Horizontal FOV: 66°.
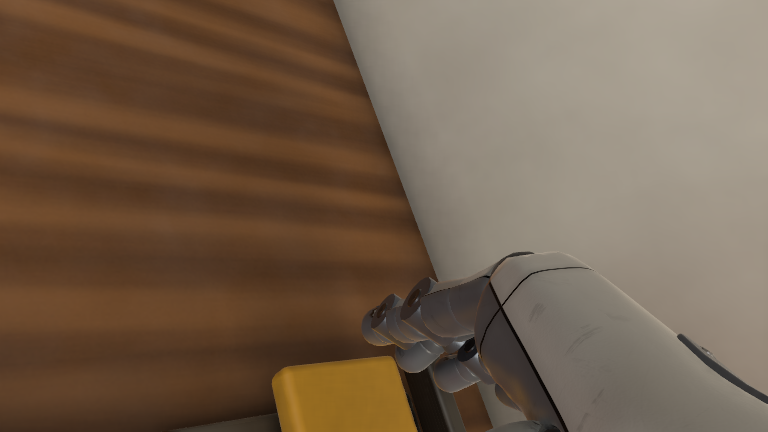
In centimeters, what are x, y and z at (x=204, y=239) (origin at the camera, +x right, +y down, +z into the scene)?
(-8.5, 1.1, 27.9)

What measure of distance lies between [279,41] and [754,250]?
0.30 metres

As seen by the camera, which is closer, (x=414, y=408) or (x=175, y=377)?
(x=175, y=377)

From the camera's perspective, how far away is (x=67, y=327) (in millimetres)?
222

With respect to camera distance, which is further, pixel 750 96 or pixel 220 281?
pixel 220 281

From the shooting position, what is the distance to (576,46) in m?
0.30

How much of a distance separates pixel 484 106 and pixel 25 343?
252mm

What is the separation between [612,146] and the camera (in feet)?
0.91

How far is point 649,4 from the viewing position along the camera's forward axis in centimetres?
26.9

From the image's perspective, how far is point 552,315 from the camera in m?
0.11

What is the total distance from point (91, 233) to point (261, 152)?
0.357 feet

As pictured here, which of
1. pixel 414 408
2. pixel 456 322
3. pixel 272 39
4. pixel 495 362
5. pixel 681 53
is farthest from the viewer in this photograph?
pixel 272 39

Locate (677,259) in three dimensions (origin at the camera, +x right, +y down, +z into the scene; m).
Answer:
(0.125, 0.019, 0.252)

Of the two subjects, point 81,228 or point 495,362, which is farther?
point 81,228

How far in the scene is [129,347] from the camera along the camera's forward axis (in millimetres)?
231

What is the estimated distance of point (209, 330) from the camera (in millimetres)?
255

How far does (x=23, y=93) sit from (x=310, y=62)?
0.19 meters

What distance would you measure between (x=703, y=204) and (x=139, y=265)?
0.24 m

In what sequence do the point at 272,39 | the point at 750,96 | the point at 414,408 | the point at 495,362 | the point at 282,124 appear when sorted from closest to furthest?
the point at 495,362 → the point at 750,96 → the point at 414,408 → the point at 282,124 → the point at 272,39

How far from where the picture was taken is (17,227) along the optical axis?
23.1 centimetres

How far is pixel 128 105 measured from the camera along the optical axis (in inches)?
11.64

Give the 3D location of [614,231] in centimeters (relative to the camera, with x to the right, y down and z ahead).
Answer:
(10.7, 0.7, 27.5)
